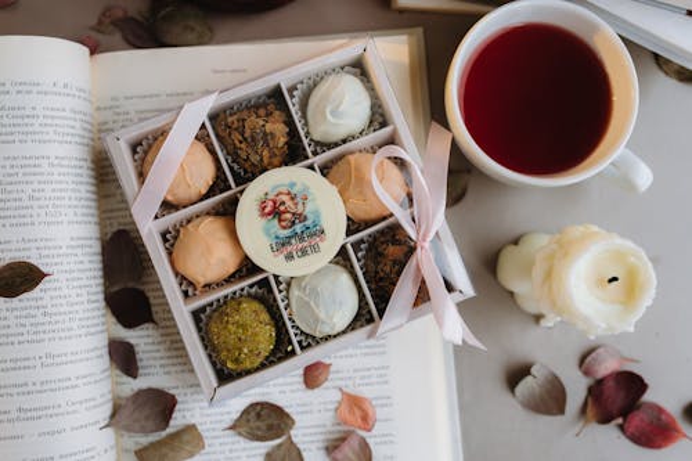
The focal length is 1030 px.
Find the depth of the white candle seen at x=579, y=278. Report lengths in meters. Depth: 0.486 meters.
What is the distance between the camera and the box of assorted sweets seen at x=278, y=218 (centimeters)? 51.2 centimeters.
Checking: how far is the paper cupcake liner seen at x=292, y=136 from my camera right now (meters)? Depth: 0.532 meters.
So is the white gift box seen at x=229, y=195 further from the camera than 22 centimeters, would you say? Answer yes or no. Yes.
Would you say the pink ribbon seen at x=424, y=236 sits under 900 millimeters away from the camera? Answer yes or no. Yes.
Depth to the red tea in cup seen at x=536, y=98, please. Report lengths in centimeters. Roughly 53.1 centimeters from the viewpoint.
